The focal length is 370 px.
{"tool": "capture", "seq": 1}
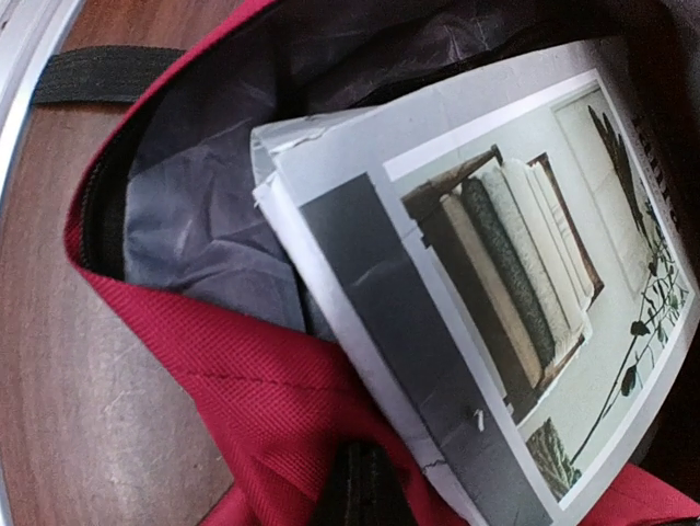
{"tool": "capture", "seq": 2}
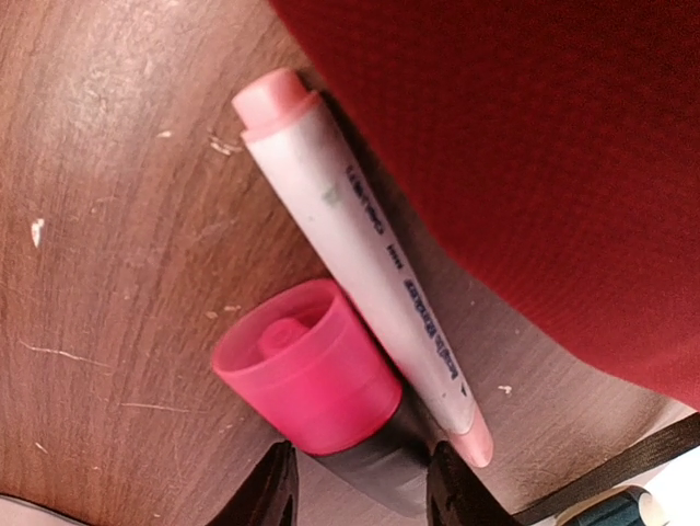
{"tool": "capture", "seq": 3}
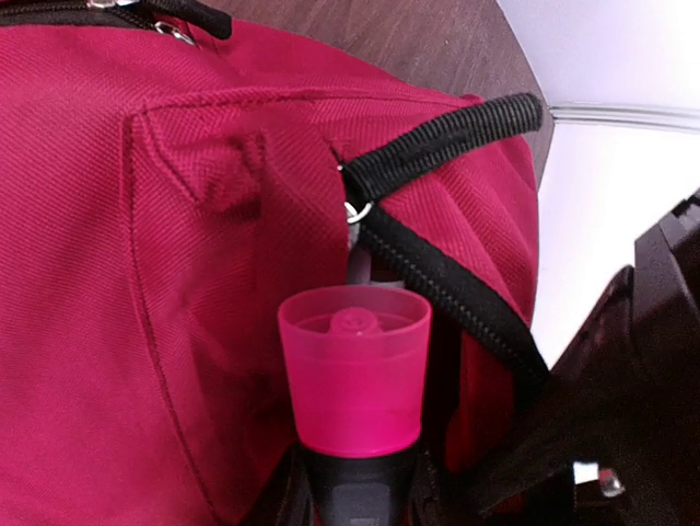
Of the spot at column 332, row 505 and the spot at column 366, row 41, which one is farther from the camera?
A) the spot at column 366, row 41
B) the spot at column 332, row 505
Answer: A) the spot at column 366, row 41
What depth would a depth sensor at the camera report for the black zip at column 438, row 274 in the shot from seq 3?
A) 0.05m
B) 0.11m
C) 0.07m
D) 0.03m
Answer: C) 0.07m
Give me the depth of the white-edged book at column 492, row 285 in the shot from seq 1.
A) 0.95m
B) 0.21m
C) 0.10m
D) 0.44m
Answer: C) 0.10m
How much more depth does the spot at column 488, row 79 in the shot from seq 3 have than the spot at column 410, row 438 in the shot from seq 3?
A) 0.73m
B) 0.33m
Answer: B) 0.33m
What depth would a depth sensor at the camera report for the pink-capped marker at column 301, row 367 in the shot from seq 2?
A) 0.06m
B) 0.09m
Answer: A) 0.06m
